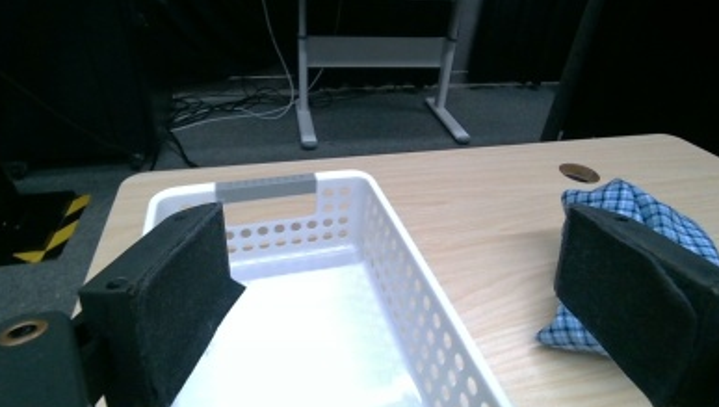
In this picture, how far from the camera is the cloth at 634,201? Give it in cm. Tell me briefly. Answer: The camera is 30.0 centimetres from the cloth at 634,201.
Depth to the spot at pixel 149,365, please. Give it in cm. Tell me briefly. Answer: That's 6.5 centimetres.
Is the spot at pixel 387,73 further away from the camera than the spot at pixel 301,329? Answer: Yes.
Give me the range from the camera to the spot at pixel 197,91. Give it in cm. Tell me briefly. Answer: About 219.0 centimetres from the camera.
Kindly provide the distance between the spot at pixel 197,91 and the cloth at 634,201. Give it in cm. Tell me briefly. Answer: It's about 226.6 centimetres.
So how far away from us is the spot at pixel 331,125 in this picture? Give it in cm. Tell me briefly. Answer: Estimated at 203.6 centimetres.
